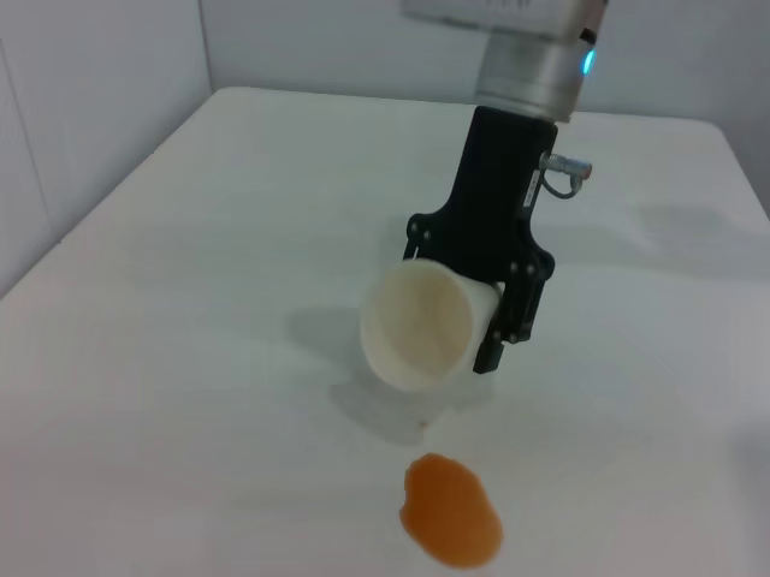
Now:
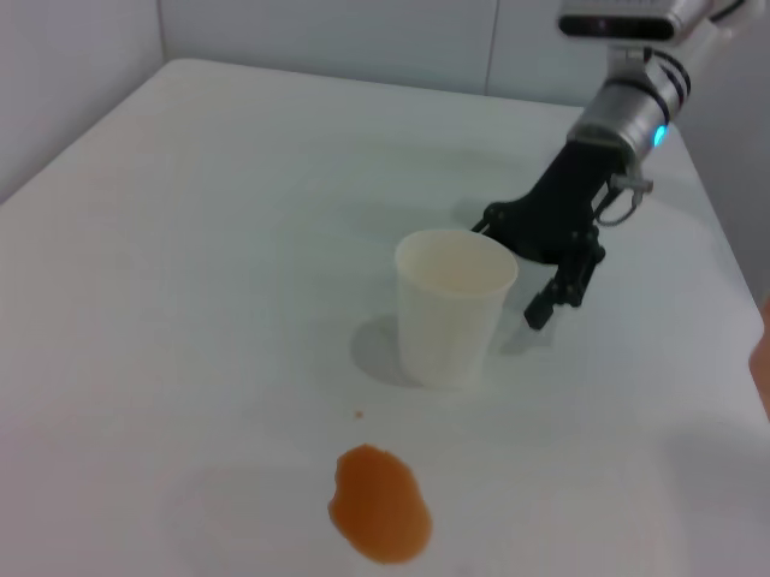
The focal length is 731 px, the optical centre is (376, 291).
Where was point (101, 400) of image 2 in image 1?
[176, 418]
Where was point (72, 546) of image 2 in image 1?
[160, 557]
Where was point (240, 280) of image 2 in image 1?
[298, 299]
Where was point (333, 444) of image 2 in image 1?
[400, 453]
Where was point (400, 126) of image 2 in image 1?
[441, 142]
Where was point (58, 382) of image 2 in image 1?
[134, 402]
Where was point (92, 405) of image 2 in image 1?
[167, 423]
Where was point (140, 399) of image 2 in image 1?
[212, 416]
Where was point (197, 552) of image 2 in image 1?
[278, 560]
